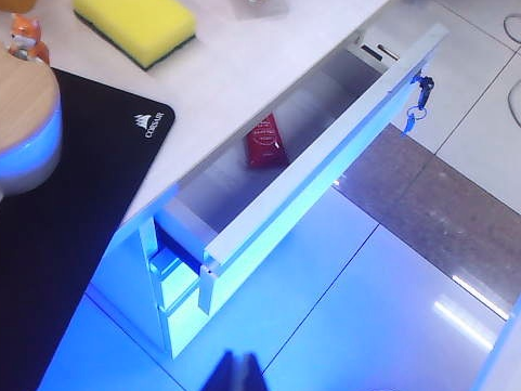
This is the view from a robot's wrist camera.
Input: From the wrist camera, does the sponge show up left or right of the gripper? Format: JSON
Output: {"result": "left"}
Input: Distance the end effector must still advance to draw level with the sponge (centimetres)? Format: JSON
Output: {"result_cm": 41.9}
